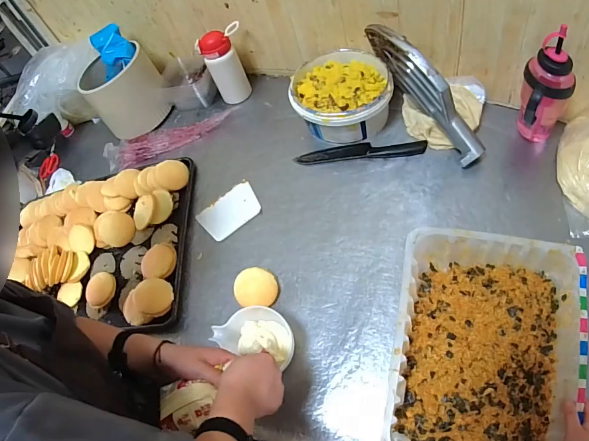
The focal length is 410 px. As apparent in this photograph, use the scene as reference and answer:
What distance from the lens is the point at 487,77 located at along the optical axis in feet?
2.47

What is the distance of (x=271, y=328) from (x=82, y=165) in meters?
0.75

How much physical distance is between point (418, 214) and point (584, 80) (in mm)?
452

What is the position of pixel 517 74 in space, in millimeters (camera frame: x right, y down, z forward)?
(442, -314, 707)

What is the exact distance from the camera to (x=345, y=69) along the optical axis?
806 mm

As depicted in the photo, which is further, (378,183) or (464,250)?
(378,183)

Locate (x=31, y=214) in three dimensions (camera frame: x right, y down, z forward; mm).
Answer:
(-712, -42, 945)

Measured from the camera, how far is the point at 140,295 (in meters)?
0.72

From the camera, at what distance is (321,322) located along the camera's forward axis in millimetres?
675

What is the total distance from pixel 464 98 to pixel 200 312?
672mm

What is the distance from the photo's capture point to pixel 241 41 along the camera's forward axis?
0.91 meters

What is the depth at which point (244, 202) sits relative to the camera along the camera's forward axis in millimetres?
825

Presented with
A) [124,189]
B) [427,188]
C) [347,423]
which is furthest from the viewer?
[124,189]

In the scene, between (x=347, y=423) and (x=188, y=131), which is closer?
(x=347, y=423)

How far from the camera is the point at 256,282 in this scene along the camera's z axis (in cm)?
71.1

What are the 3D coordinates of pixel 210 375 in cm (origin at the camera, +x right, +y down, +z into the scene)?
(-11.3, 20.1, 50.4)

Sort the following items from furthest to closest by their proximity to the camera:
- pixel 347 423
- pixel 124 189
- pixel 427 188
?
pixel 124 189 → pixel 427 188 → pixel 347 423

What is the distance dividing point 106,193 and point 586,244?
3.358 ft

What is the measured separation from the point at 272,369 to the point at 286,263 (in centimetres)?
27.0

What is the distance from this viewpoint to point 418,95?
765 mm

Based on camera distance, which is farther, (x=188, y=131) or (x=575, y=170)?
(x=188, y=131)

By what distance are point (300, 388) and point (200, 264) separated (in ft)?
1.02

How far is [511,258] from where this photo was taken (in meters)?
0.59
